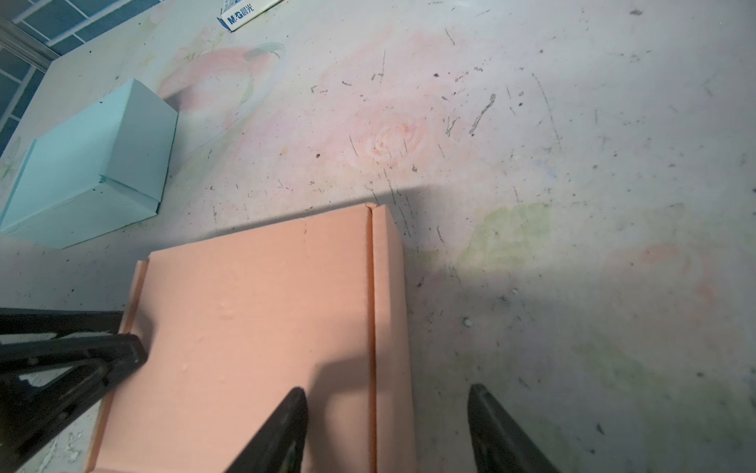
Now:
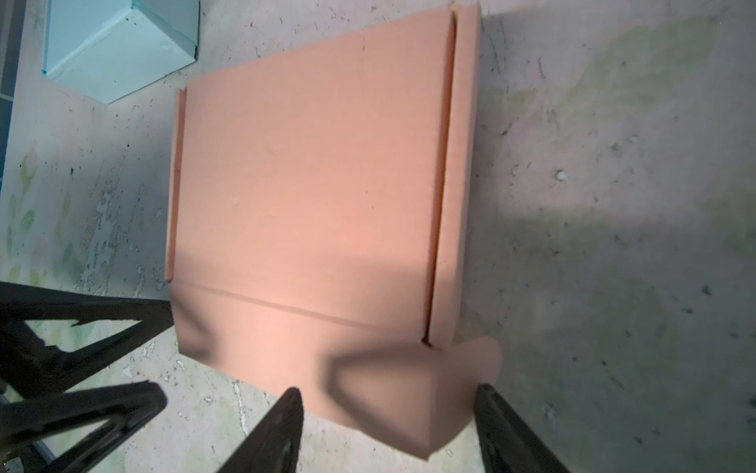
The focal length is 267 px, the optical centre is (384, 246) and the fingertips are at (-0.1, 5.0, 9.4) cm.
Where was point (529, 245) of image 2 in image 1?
[452, 389]
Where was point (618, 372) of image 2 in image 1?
out of view
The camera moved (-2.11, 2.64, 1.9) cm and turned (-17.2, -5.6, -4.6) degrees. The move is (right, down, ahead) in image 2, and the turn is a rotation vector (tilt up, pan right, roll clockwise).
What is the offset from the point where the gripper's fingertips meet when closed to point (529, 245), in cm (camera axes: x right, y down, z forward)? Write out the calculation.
In image 1: (452, 389)
Lens distortion: small
Corrected for the turn = (452, 389) rotated by (17.2, 5.6, 4.6) degrees = (464, 305)
Disparity in x = 464 - 529 = -65 px
Pixels from centre = 464 - 384 = 80 px
Depth = (focal length * move right - pixels from centre * move ahead) / disparity = (267 * (-2.11) - 80 * 1.9) / (-65) = (-563.37 - 152) / (-65) = -715.37 / (-65) = 11.0 cm
Right of the camera = (x - centre x) * depth / focal length = (529 - 384) * 11.0 / 267 = 6.0 cm
Down from the camera = (y - centre y) * depth / focal length = (245 - 246) * 11.0 / 267 = 0.0 cm
Offset = (right, down, depth) - fingertips = (6.0, 0.0, 11.0) - (-0.1, 5.0, 9.4) = (6.1, -5.0, 1.6) cm
Between the fingers? no
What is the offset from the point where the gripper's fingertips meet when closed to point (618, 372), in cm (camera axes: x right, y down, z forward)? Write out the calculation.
In image 1: out of view, so can't triangulate
Depth ~ 9.9 cm
Right of the camera ~ 8.7 cm
Down from the camera ~ 4.3 cm
Offset = (right, down, depth) - fingertips = (8.7, 4.3, 9.9) - (-0.1, 5.0, 9.4) = (8.8, -0.7, 0.5) cm
Between the fingers? no
